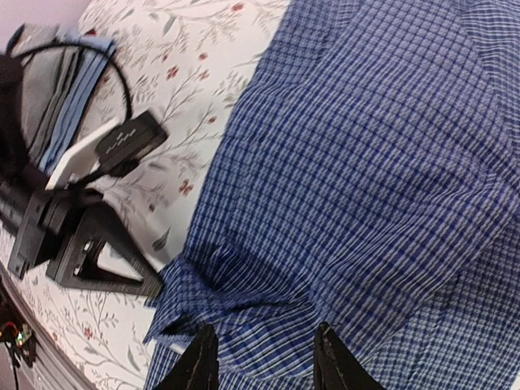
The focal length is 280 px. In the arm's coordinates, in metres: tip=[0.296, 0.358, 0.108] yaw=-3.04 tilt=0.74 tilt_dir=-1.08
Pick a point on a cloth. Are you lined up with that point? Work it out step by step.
Cloth: at (358, 210)
Going straight down, the gripper lands at: (306, 301)
Error right in the image ≈ 0.037 m
Error up in the image ≈ 0.055 m
Image right, in the arm's axes = (cos(yaw), sin(yaw)) = (cos(-3.04), sin(-3.04)) = (-0.995, -0.101)
Image up, in the arm's axes = (-sin(yaw), cos(yaw)) = (0.101, -0.995)
Move = error right × image right + error up × image up = 0.037 × (-0.995, -0.101) + 0.055 × (0.101, -0.995) = (-0.031, -0.058) m
New position = tip + move = (0.296, 0.358) + (-0.031, -0.058) = (0.265, 0.300) m
Length of the move = √((-0.031)² + (-0.058)²) = 0.066 m
Lined up (within 0.02 m)? 0.066 ≥ 0.02, so no
